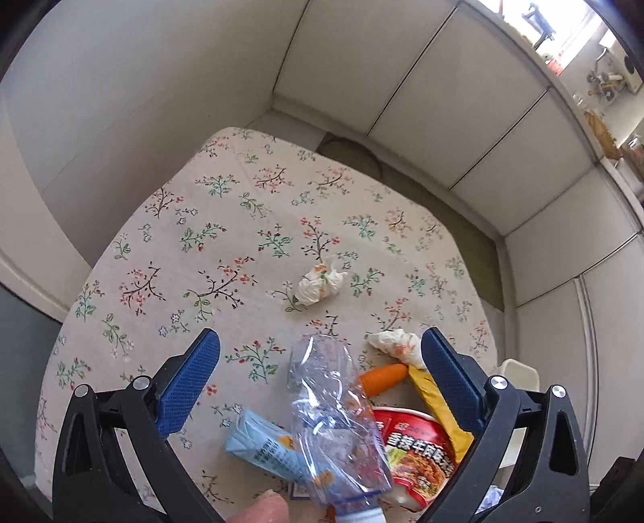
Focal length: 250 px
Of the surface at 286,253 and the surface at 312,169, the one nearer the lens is the surface at 286,253.
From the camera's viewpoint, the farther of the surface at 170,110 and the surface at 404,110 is the surface at 404,110.
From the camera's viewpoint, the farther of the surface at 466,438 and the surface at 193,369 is the surface at 466,438.
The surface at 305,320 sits 263 millimeters from the camera.
